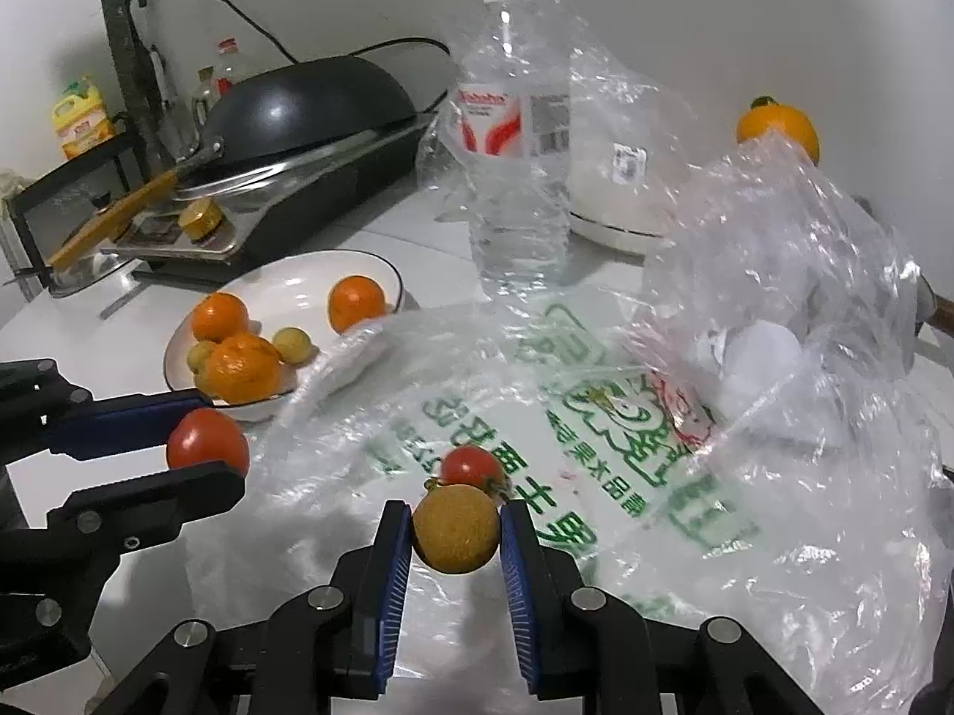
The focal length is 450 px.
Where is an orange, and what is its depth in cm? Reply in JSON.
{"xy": [356, 299], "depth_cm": 26.9}
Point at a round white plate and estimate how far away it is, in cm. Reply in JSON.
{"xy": [283, 293], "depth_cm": 34.4}
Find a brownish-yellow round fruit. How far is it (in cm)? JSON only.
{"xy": [453, 521], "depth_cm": 11.2}
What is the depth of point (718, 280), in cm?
19.7
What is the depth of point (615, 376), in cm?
24.1
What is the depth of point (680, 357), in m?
0.191
